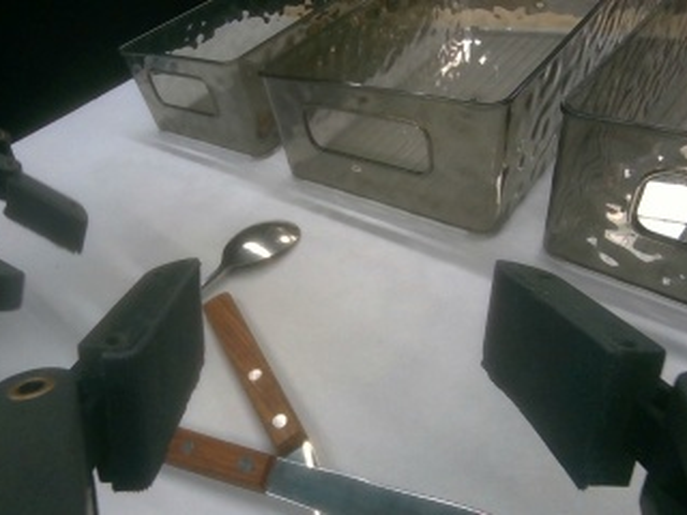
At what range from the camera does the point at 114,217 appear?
33.3 centimetres

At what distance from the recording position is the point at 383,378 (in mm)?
204

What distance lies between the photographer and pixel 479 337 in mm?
211

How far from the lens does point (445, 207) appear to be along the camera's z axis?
10.07 inches

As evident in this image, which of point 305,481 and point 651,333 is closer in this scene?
point 305,481

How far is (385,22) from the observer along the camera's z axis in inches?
14.17

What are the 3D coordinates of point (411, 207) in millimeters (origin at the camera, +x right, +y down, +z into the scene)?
(38, -29, 273)

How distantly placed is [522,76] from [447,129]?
0.190 metres

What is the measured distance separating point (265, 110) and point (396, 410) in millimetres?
236

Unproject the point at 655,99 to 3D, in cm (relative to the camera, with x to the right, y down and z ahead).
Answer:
(18.9, -9.6, 30.0)

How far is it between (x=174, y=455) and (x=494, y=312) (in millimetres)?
144

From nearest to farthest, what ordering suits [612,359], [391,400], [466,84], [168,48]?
1. [612,359]
2. [391,400]
3. [466,84]
4. [168,48]

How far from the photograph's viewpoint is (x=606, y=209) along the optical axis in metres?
0.198

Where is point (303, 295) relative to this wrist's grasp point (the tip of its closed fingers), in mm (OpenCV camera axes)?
(-20, 13, 134)

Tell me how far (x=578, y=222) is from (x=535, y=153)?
2.31 inches

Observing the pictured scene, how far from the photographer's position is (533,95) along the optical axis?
221mm

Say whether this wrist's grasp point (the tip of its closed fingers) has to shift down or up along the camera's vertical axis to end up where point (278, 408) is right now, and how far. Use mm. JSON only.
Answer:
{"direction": "down", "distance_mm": 55}

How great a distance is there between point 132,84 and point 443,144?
1.481 ft

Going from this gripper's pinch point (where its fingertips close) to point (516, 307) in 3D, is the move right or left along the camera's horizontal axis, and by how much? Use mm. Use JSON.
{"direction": "right", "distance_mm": 34}

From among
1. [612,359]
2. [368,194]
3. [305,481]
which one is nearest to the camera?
[612,359]

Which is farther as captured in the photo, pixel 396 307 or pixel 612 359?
pixel 396 307

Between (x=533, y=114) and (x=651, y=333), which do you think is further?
(x=533, y=114)

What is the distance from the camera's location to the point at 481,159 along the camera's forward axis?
222 millimetres

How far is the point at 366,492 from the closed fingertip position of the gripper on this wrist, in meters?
0.087

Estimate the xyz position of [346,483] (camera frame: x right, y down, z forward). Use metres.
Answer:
(0.001, 0.079, 0.162)

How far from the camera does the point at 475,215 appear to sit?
24.7 centimetres

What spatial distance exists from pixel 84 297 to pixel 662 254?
0.975 ft
